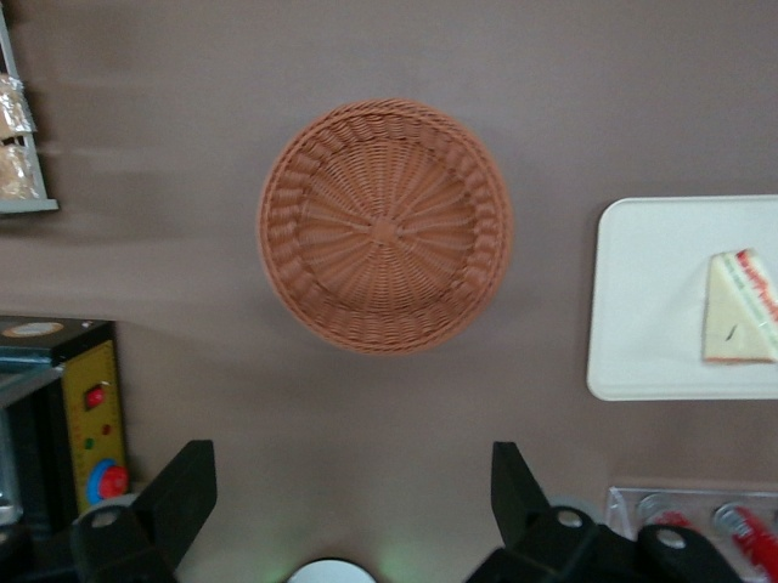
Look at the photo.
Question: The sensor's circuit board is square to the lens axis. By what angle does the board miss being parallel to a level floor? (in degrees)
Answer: 12

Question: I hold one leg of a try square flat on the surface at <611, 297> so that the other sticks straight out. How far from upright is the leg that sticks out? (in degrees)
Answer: 0

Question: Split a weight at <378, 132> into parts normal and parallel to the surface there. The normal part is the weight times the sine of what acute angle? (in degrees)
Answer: 38

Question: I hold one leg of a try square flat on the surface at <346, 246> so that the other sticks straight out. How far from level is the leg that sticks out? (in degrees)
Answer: 89

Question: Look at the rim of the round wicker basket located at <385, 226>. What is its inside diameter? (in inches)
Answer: 11

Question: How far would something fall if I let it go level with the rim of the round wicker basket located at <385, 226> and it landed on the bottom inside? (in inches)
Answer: 2

